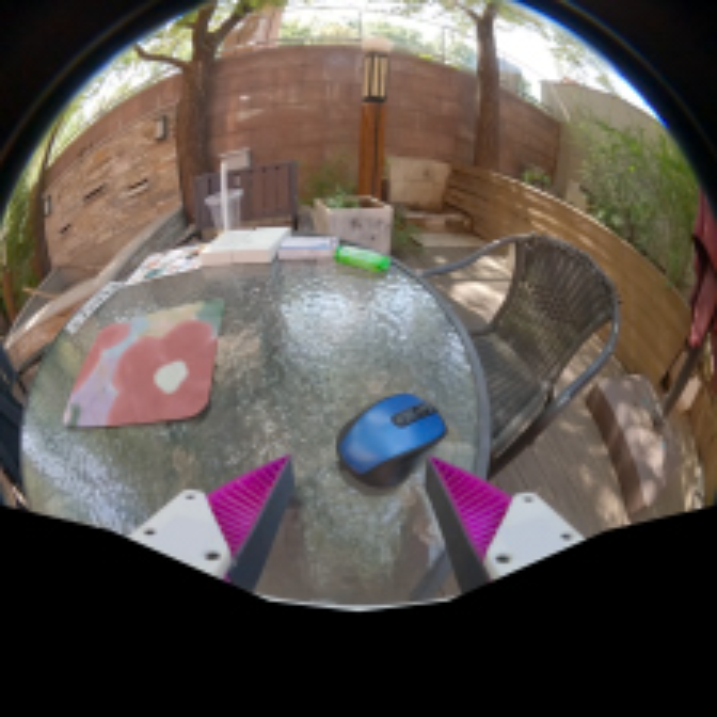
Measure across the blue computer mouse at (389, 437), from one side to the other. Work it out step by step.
Actual size ~ 6.0 cm
Edges: (361, 409), (416, 464)
Size in the image = sqrt((416 - 361)**2 + (464 - 409)**2) = 78 px
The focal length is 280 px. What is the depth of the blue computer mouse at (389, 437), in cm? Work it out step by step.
Depth = focal length * actual size / size in the image = 280 * 6.0 / 78 = 21.5 cm
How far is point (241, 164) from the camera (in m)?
2.271
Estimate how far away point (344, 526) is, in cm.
17.3
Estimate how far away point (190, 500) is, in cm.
8.3
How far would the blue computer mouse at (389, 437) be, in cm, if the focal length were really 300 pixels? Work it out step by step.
Depth = focal length * actual size / size in the image = 300 * 6.0 / 78 = 23.1 cm
